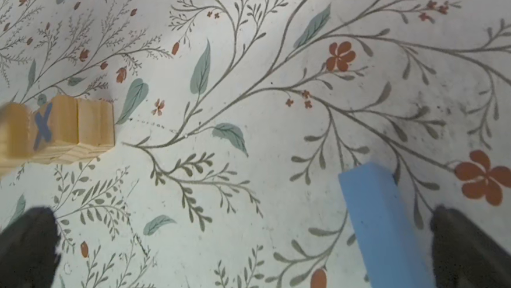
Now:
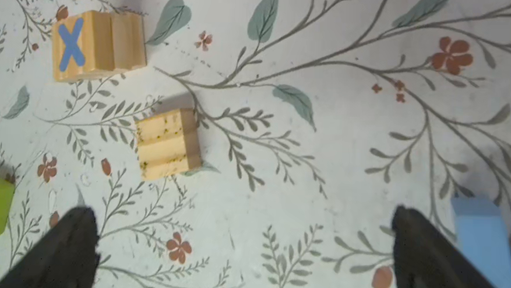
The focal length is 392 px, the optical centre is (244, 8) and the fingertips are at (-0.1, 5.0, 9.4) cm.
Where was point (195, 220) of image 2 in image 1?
[158, 278]
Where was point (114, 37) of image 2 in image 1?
[79, 112]
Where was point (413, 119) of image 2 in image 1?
[320, 119]
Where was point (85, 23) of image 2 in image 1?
[54, 105]
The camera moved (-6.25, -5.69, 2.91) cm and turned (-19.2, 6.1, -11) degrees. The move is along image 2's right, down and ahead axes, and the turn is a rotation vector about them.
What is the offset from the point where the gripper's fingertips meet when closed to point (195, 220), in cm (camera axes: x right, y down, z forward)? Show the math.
Match in image 1: (158, 278)
Lens distortion: small
With the camera's turn undone = (158, 278) rotated by (19.2, -6.1, 11) degrees = (96, 100)
Shift in y = 100 - 220 = -120 px
Pixels from centre = 100 - 8 = 92 px
Depth = (focal length * move down - pixels from centre * move ahead) / shift = (392 * (-5.69) - 92 * 2.91) / (-120) = (-2230.48 - 267.72) / (-120) = -2498.2 / (-120) = 20.8 cm
Right of the camera ≈ -2.6 cm
Down from the camera ≈ 10.5 cm
Offset = (right, down, depth) - fingertips = (-2.6, 10.5, 20.8) - (-0.1, 5.0, 9.4) = (-2.5, 5.5, 11.4) cm
Is that point where the fingertips would close? no
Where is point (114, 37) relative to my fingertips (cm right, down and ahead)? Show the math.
Match in image 1: (79, 112)
Lens distortion: small
With the camera's turn undone = (79, 112) rotated by (19.2, -6.1, 11) degrees = (26, -58)
Shift in y = -58 - 37 = -95 px
Pixels from centre = -58 - 8 = -66 px
Depth = (focal length * move down - pixels from centre * move ahead) / shift = (392 * (-5.69) - (-66) * 2.91) / (-95) = (-2230.48 - (-192.06)) / (-95) = -2038.42 / (-95) = 21.5 cm
Right of the camera = (x - centre x) * depth / focal length = (114 - 244) * 21.5 / 392 = -7.1 cm
Down from the camera = (y - centre y) * depth / focal length = (37 - 8) * 21.5 / 392 = 1.6 cm
Offset = (right, down, depth) - fingertips = (-7.1, 1.6, 21.5) - (-0.1, 5.0, 9.4) = (-7.0, -3.4, 12.1) cm
Is that point where the fingertips would close? no
